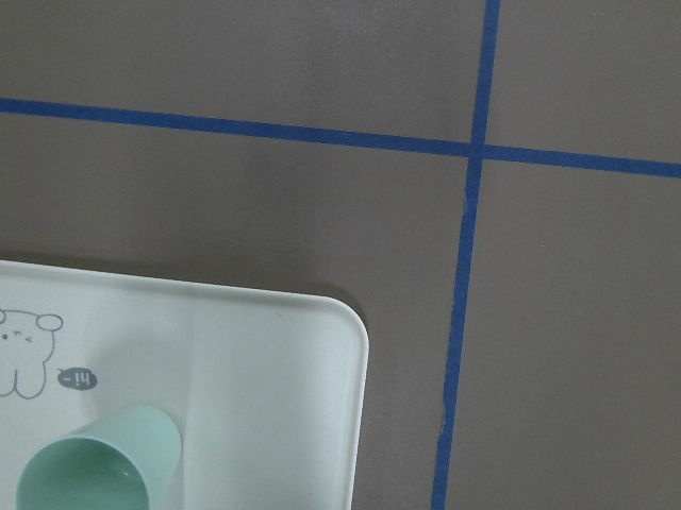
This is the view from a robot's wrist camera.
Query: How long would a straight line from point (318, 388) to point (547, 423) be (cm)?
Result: 16.6 centimetres.
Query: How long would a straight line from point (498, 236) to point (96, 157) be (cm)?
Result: 29.2 centimetres.
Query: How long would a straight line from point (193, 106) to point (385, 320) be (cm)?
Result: 20.5 centimetres.
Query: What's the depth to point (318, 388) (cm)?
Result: 35.0 centimetres.
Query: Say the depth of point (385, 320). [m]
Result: 0.351 metres.
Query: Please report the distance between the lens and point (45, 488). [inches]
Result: 11.5 inches.
